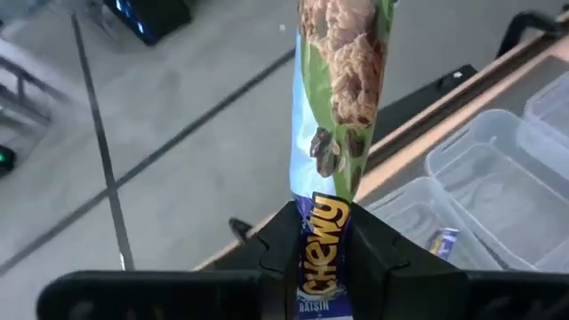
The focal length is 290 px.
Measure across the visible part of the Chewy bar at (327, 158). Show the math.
True span: about 2.4 cm
Endpoints: (290, 156), (366, 161)
Span in the image = sqrt((366 - 290)^2 + (161 - 156)^2) = 76 px
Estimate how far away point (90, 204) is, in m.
1.931
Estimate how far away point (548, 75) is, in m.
0.479
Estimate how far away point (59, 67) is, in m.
2.910
